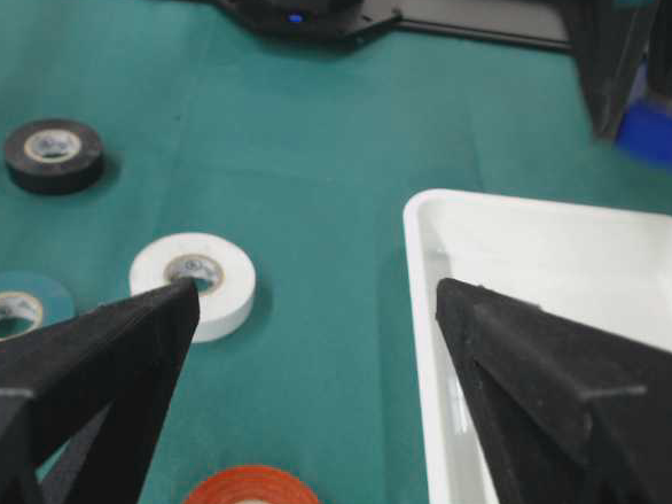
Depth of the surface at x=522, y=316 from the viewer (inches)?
4.8
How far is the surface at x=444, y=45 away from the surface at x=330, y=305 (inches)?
14.6
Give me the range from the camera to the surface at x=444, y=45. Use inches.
28.9
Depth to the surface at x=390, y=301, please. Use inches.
19.0
